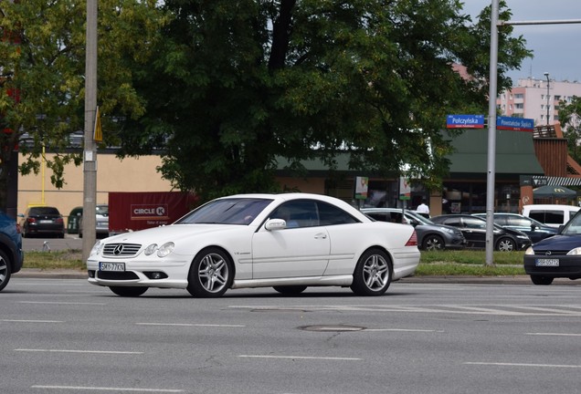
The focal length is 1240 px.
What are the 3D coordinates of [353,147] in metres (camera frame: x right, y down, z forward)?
(1.78, -1.42, 35.16)

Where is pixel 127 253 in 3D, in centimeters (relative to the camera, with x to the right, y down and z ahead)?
(-217, 75, 1648)

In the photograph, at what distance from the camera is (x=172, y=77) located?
32562 mm

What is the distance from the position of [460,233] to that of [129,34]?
613 inches

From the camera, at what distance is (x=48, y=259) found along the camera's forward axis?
2916 cm

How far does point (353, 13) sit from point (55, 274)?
1167 cm

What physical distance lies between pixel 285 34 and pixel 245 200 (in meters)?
16.1

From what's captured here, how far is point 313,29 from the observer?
107 feet

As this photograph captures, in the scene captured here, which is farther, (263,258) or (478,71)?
(478,71)

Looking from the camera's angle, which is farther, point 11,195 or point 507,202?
point 507,202

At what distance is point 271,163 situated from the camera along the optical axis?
3431cm

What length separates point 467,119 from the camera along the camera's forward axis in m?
28.0

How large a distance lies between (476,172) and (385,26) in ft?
107

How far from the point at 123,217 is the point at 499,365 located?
28.8 metres

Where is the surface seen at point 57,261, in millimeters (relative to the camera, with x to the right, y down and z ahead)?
(-5346, 1475, 28312)

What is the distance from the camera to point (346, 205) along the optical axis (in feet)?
60.8

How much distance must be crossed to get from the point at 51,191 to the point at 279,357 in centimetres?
5771

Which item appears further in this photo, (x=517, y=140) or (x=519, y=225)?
(x=517, y=140)

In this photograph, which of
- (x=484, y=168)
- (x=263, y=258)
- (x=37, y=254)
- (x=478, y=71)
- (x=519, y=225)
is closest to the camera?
(x=263, y=258)

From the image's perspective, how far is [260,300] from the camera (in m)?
17.0

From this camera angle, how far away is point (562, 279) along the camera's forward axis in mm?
27281

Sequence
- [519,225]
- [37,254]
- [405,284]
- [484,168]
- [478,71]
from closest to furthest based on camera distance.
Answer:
[405,284] → [37,254] → [478,71] → [519,225] → [484,168]

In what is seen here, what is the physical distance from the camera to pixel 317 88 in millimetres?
30609
